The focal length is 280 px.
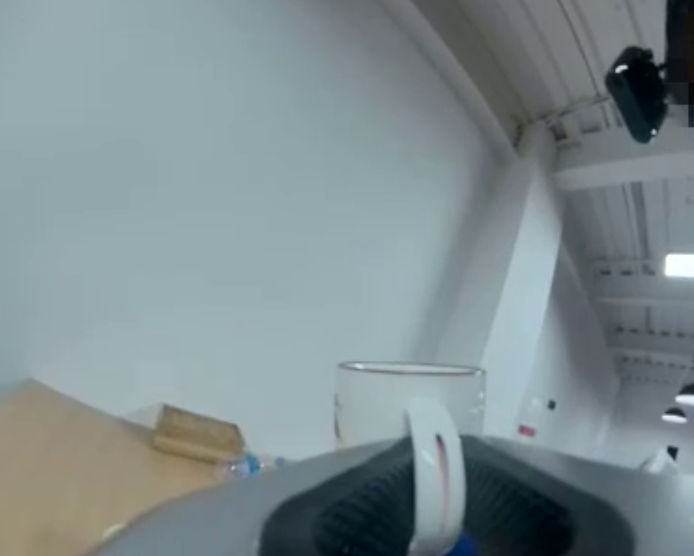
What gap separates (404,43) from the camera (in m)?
1.096

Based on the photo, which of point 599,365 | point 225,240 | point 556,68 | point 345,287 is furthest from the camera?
point 599,365

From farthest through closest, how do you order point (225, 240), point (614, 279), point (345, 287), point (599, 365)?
1. point (599, 365)
2. point (614, 279)
3. point (345, 287)
4. point (225, 240)

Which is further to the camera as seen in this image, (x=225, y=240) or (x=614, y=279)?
(x=614, y=279)

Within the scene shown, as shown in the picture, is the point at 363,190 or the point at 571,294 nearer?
the point at 363,190

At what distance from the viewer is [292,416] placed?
870 millimetres

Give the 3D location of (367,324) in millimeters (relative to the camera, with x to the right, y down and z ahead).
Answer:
(72, 170, 1017)

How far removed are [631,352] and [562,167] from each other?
3.179m

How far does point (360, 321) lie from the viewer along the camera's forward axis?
1.001 m

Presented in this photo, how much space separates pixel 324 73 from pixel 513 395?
1585mm

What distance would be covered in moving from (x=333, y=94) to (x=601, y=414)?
4.955 metres

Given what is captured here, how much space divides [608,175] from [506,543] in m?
1.993

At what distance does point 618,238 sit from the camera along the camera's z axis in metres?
1.781

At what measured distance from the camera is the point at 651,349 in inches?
86.87

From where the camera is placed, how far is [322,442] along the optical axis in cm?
91.1

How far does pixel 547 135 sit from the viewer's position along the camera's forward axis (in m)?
1.406

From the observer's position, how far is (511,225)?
3.964ft

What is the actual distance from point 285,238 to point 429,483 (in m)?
0.851

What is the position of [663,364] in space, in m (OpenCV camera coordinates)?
(4.398, 1.182, 2.285)

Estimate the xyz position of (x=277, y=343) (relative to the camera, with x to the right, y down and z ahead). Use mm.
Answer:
(-215, 196, 865)

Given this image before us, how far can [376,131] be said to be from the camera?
1.041m

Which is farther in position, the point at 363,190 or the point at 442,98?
the point at 442,98

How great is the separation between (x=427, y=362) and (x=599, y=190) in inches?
75.41
